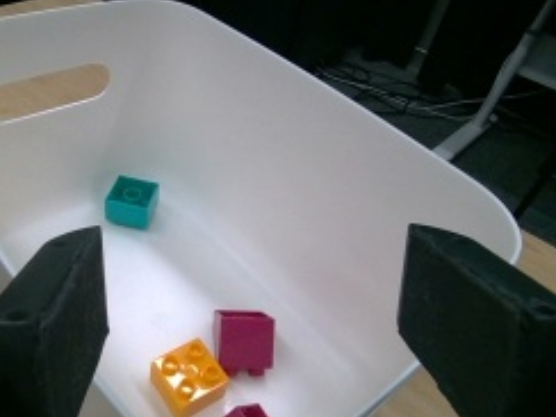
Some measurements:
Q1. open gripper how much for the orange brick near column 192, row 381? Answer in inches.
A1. 1.4 inches

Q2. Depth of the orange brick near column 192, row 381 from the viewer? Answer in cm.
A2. 26.2 centimeters

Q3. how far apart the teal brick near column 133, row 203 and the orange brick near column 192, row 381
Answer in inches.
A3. 5.5 inches

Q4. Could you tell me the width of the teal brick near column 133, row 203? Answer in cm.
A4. 3.4 centimeters

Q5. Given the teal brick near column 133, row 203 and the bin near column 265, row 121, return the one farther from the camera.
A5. the teal brick

